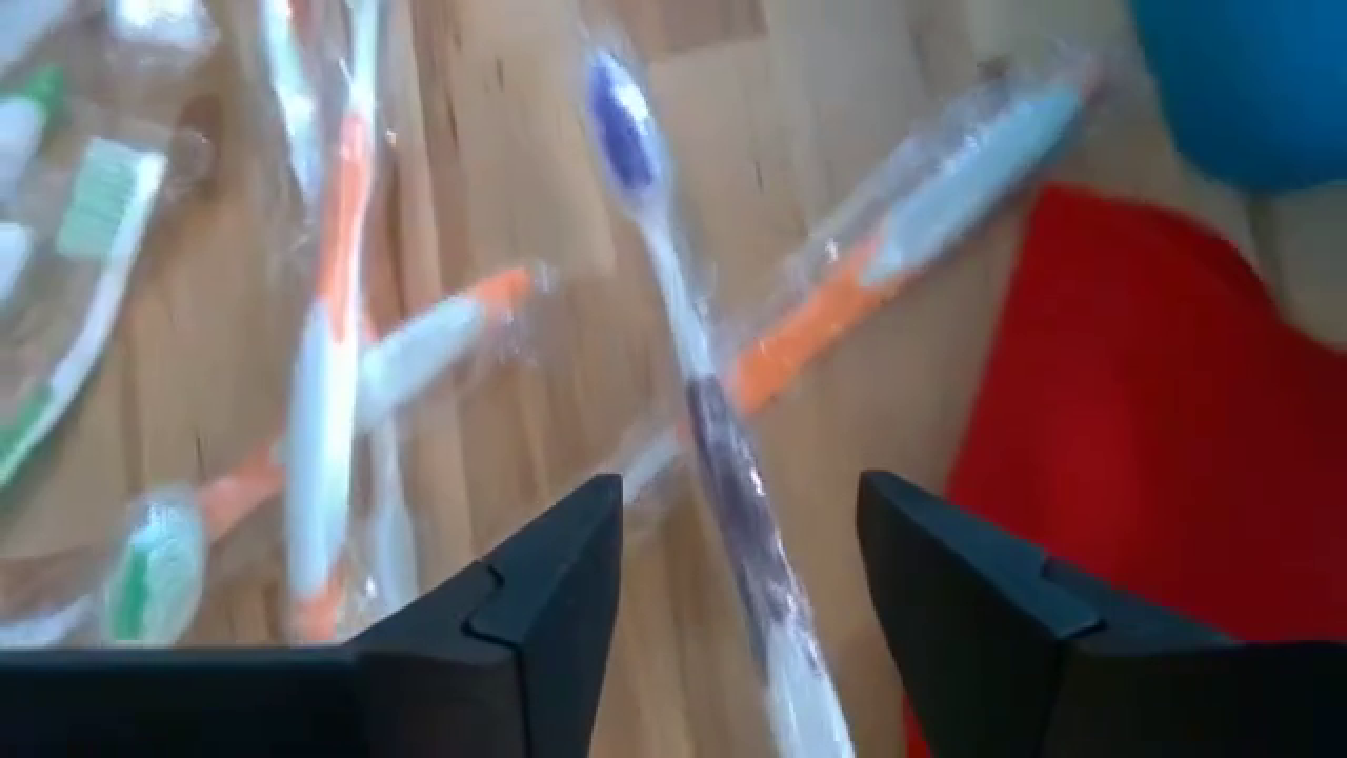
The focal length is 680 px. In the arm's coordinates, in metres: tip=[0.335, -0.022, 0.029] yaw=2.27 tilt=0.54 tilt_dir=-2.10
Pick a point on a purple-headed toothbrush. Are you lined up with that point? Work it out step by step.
Purple-headed toothbrush: pixel (722, 447)
Going straight down, the gripper lands at: (770, 491)
Offset right in the picture: about -0.010 m
Offset up in the picture: about 0.008 m
Picture right, in the arm's axes = (cos(yaw), sin(yaw)) = (cos(2.27), sin(2.27)) = (-0.644, 0.765)
Picture up, in the arm's axes = (-sin(yaw), cos(yaw)) = (-0.765, -0.644)
Move = offset right * picture right + offset up * picture up = -0.010 * (-0.644, 0.765) + 0.008 * (-0.765, -0.644) = (0.000, -0.013) m
New position = tip + move = (0.335, -0.022) + (0.000, -0.013) = (0.335, -0.035) m
Length of the move = sqrt(0.000^2 + (-0.013)^2) = 0.013 m
Lined up (within 0.02 m)? 0.013 < 0.02, so yes
